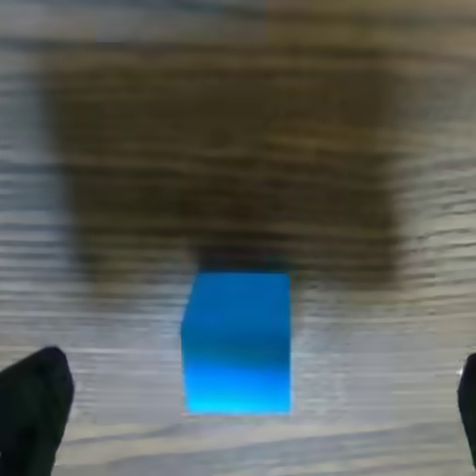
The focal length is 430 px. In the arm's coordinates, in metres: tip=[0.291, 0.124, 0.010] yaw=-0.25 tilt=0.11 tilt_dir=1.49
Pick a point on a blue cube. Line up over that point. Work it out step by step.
Blue cube: pixel (237, 343)
Where the gripper would land: (265, 368)
Error right in the image ~ -0.007 m
Error up in the image ~ 0.007 m
Image right, in the arm's axes = (cos(yaw), sin(yaw)) = (cos(-0.25), sin(-0.25)) = (0.969, -0.247)
Image up, in the arm's axes = (-sin(yaw), cos(yaw)) = (0.247, 0.969)
Move = error right * image right + error up * image up = -0.007 * (0.969, -0.247) + 0.007 * (0.247, 0.969) = (-0.005, 0.009) m
Goal = tip + move = (0.291, 0.124) + (-0.005, 0.009) = (0.286, 0.133) m
Distance to move = sqrt((-0.005)**2 + 0.009**2) = 0.010 m
Already lined up (within 0.02 m)? 0.010 < 0.02, so yes
